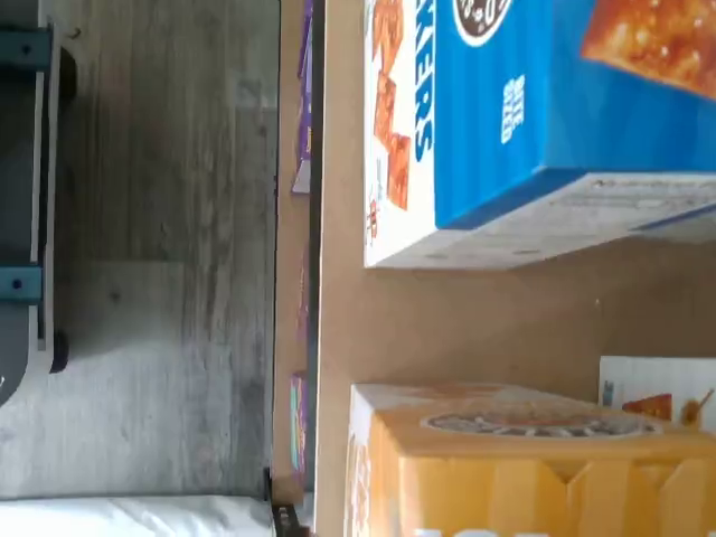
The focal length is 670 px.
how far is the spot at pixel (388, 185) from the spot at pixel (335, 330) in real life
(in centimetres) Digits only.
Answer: 8.9
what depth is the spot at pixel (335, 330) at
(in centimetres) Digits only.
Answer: 33.0
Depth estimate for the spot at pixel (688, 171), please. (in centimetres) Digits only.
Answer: 13.2
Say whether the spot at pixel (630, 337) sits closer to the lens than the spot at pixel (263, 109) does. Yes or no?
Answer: yes
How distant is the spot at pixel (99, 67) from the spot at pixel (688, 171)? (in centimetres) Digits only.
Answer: 105.3
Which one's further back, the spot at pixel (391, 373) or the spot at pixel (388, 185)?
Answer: spot at pixel (391, 373)
